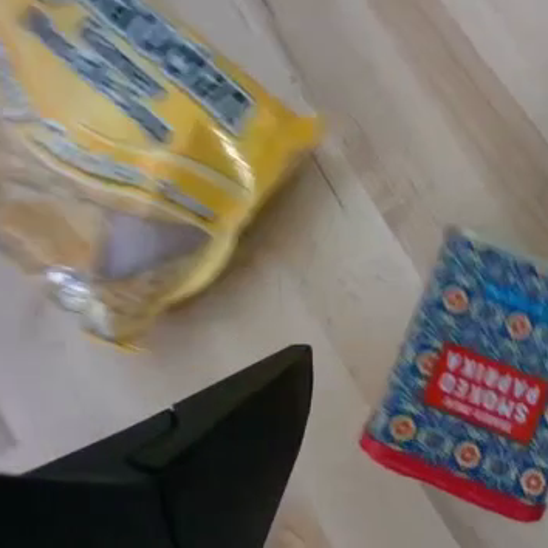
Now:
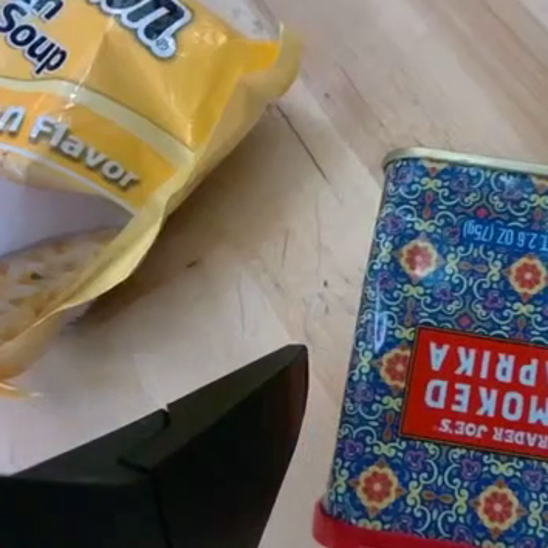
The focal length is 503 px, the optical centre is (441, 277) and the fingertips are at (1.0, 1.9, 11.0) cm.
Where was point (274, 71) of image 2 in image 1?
[309, 141]
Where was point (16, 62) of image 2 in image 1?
[138, 135]
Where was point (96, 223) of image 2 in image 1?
[190, 243]
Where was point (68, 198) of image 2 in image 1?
[173, 228]
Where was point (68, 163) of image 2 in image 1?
[173, 205]
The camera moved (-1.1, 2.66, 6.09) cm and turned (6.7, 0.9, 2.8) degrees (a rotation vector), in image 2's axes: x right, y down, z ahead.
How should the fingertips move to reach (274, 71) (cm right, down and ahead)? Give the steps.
Match in image 1: (309, 141)
Lens distortion: small
With the camera's turn undone = (309, 141) rotated by (-6.7, -0.9, -2.8) degrees = (299, 209)
Disparity in y = 209 - 71 = 138 px
Pixels from centre = 209 - 277 = -68 px
Depth = (focal length · move down - pixels from centre · move ahead) / disparity = (503 · 2.66 - (-68) · 6.09) / 138 = (1337.98 - (-414.12)) / 138 = 1752.1 / 138 = 12.7 cm
Right of the camera = (x - centre x) · depth / focal length = (274 - 441) · 12.7 / 503 = -4.2 cm
Down from the camera = (y - centre y) · depth / focal length = (71 - 277) · 12.7 / 503 = -5.2 cm
Offset = (right, down, depth) - fingertips = (-4.2, -5.2, 12.7) - (1.0, 1.9, 11.0) = (-5.2, -7.1, 1.7) cm
Between the fingers? no
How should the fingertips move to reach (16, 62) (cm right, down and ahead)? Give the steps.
Match in image 1: (138, 135)
Lens distortion: small
With the camera's turn undone = (138, 135) rotated by (-6.7, -0.9, -2.8) degrees = (129, 210)
Disparity in y = 210 - 62 = 148 px
Pixels from centre = 210 - 277 = -67 px
Depth = (focal length · move down - pixels from centre · move ahead) / disparity = (503 · 2.66 - (-67) · 6.09) / 148 = (1337.98 - (-408.03)) / 148 = 1746.01 / 148 = 11.8 cm
Right of the camera = (x - centre x) · depth / focal length = (16 - 441) · 11.8 / 503 = -10.0 cm
Down from the camera = (y - centre y) · depth / focal length = (62 - 277) · 11.8 / 503 = -5.0 cm
Offset = (right, down, depth) - fingertips = (-10.0, -5.0, 11.8) - (1.0, 1.9, 11.0) = (-11.0, -6.9, 0.8) cm
Between the fingers? no
